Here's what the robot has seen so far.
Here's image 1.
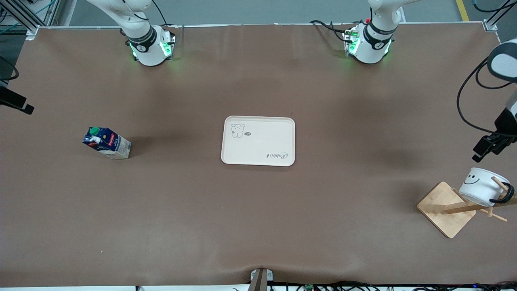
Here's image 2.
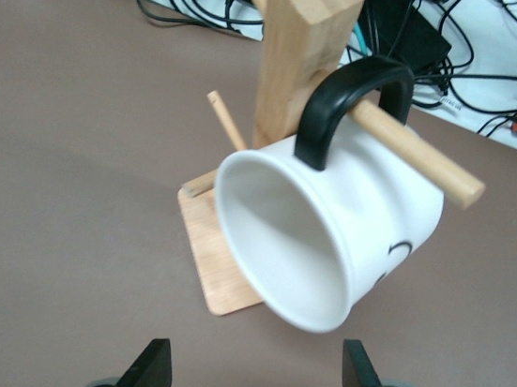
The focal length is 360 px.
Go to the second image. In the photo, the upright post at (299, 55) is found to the right of the gripper.
